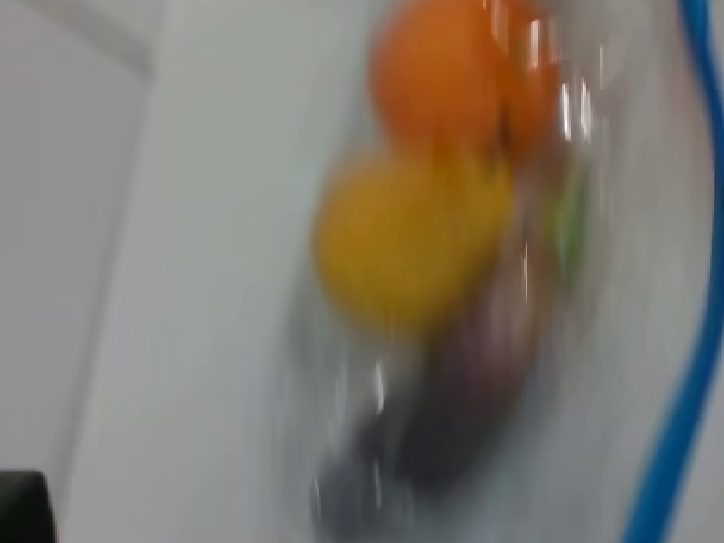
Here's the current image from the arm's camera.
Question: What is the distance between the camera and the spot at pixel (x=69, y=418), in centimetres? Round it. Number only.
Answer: 59

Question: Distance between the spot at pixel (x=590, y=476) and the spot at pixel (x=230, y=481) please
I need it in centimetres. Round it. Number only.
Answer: 18

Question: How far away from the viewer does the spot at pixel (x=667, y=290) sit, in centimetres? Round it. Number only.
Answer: 40

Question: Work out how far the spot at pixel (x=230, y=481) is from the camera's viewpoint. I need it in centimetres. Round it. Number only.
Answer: 49

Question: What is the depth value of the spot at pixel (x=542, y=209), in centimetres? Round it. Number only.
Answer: 41

